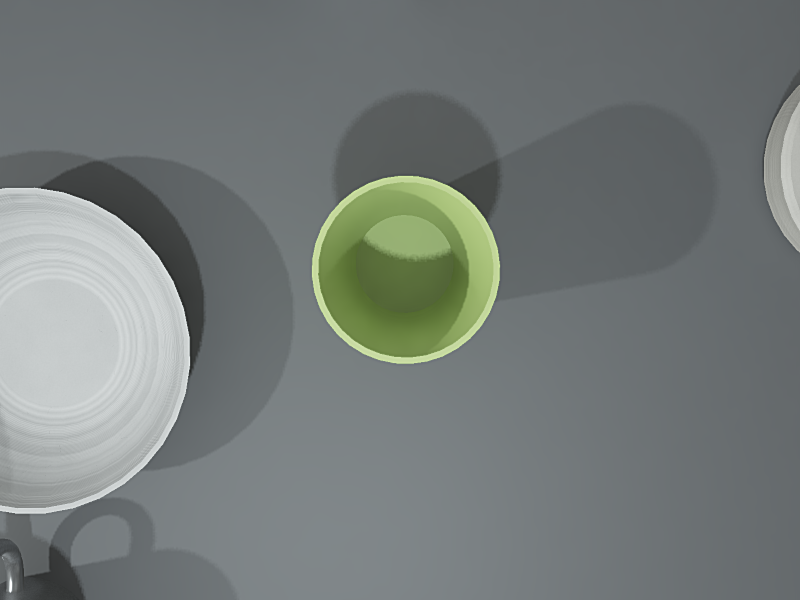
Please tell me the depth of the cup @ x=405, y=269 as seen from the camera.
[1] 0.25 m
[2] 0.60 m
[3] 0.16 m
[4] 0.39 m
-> 2
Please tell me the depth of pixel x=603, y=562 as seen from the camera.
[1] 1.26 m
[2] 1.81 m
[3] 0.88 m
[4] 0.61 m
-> 4
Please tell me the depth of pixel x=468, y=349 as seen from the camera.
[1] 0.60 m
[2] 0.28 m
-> 1
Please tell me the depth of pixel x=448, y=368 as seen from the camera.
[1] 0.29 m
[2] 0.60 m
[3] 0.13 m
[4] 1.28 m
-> 2
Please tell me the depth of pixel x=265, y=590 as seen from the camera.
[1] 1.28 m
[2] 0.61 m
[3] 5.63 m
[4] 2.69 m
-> 2
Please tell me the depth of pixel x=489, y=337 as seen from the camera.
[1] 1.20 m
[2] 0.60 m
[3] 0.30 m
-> 2
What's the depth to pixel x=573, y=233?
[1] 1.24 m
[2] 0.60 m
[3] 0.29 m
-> 2
